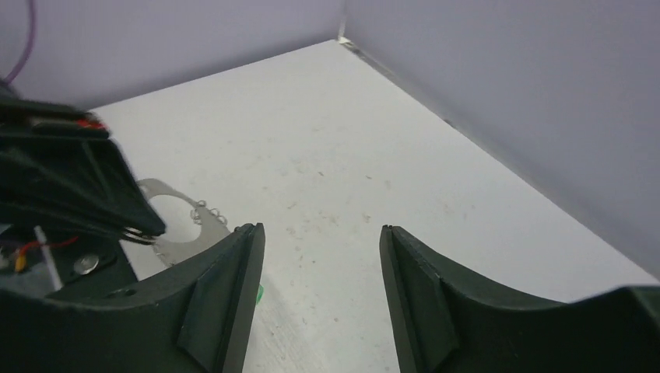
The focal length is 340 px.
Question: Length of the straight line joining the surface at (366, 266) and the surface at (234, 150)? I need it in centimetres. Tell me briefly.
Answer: 32.7 cm

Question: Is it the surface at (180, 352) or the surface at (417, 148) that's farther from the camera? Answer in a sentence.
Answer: My answer is the surface at (417, 148).

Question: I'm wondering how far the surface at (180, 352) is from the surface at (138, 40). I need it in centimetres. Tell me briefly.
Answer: Roughly 76.3 cm in a straight line.

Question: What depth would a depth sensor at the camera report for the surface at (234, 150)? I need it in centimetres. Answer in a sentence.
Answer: The camera is 64.5 cm from the surface at (234, 150).

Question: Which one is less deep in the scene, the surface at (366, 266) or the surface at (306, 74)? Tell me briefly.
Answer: The surface at (366, 266).

